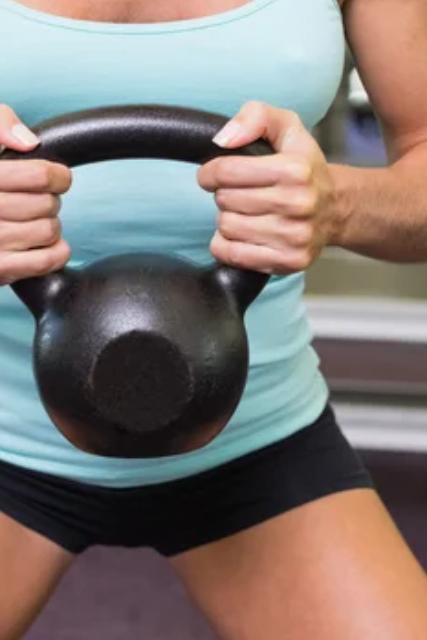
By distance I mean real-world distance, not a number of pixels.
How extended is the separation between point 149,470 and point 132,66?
0.35 meters

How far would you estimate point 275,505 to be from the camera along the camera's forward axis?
1.18 metres

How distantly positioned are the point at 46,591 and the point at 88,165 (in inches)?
14.6

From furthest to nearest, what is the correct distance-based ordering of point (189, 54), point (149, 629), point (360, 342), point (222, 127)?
point (360, 342) > point (149, 629) > point (189, 54) > point (222, 127)

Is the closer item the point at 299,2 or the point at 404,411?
the point at 299,2

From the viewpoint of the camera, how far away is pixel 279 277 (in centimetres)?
121

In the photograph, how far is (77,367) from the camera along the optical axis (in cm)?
86

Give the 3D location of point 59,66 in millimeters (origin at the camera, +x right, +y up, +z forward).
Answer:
(-124, 203, 1076)

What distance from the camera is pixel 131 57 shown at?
1077 millimetres

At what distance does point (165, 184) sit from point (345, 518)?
324 millimetres

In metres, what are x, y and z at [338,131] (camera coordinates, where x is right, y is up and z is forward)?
(0.58, 0.87, 6.26)

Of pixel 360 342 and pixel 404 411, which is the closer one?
pixel 404 411

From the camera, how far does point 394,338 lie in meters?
2.93

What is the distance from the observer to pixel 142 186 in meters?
1.12

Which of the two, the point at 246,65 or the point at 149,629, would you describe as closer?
the point at 246,65

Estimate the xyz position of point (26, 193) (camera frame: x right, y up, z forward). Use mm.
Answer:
(-122, 83, 880)

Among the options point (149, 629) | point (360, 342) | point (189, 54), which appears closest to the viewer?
point (189, 54)

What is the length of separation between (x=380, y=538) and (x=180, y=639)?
146 centimetres

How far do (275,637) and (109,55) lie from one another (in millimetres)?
500

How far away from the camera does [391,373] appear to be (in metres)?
4.49

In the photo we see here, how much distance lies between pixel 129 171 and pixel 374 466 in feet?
8.42

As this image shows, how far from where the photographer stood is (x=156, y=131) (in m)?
0.88

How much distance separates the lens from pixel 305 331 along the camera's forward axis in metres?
1.26
